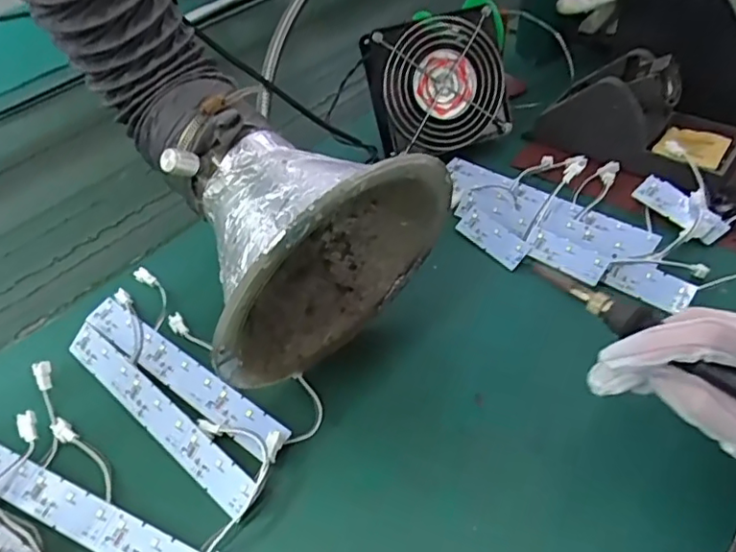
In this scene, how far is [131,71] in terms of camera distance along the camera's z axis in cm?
38.1

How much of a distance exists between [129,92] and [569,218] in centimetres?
34.6

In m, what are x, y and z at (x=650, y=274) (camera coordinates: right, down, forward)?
(0.208, -0.001, 0.448)

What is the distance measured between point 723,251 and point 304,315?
0.33 meters

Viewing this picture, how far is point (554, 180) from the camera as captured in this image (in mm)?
555

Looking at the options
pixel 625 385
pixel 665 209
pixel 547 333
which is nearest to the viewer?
pixel 625 385

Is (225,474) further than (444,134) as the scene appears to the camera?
No

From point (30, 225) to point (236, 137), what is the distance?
346mm

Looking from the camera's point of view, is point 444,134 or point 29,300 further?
point 444,134

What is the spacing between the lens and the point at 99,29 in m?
0.36

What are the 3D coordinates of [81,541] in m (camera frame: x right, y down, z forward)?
(-0.164, 0.152, 0.348)

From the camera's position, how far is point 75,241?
0.56 metres

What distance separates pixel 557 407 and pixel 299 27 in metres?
0.86

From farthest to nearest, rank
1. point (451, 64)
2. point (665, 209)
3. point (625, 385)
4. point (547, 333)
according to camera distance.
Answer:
point (451, 64) > point (665, 209) > point (547, 333) > point (625, 385)

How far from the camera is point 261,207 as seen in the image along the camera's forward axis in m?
0.33

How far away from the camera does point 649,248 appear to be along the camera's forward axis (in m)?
0.47

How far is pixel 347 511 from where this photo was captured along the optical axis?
0.36 m

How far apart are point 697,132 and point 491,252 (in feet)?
0.76

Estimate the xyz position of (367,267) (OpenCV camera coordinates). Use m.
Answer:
(-0.001, -0.006, 0.434)

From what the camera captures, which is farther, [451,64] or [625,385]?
[451,64]

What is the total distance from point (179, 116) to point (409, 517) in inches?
11.24

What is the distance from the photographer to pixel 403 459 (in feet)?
1.28

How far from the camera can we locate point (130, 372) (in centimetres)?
41.8
